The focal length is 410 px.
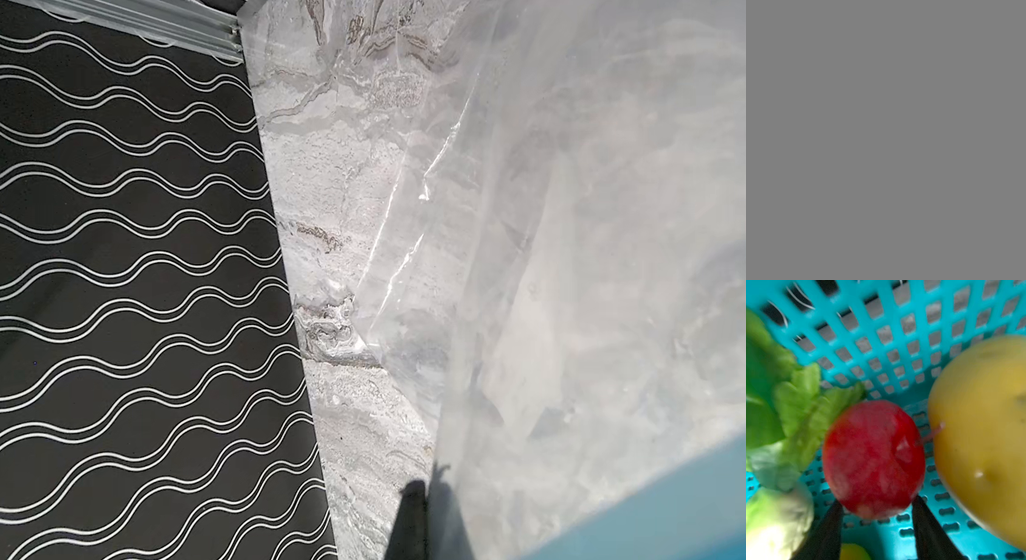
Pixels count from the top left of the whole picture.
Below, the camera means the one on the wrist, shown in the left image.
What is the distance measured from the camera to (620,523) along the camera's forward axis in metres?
0.249

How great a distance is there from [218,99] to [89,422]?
1.167ft

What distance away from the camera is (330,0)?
0.375 meters

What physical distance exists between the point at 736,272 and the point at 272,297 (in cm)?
47.4

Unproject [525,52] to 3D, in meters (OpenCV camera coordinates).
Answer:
(0.101, -0.140, 0.254)

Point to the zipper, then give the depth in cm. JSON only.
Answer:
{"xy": [745, 501], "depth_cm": 19.9}

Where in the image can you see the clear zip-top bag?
(587,248)

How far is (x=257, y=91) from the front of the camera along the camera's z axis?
470mm

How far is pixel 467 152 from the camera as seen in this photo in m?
0.295

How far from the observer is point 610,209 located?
0.753ft

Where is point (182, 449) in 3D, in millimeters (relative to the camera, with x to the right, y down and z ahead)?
(-187, 159, 450)

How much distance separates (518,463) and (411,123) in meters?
0.262

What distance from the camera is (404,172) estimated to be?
33.9cm

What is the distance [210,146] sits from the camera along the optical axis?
1.695 feet

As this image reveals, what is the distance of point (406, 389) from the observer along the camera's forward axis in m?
0.369

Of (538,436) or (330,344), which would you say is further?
(330,344)

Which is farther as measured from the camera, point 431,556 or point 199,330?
point 199,330

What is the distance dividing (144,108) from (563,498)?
53.0 centimetres

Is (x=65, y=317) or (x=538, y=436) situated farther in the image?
(x=65, y=317)
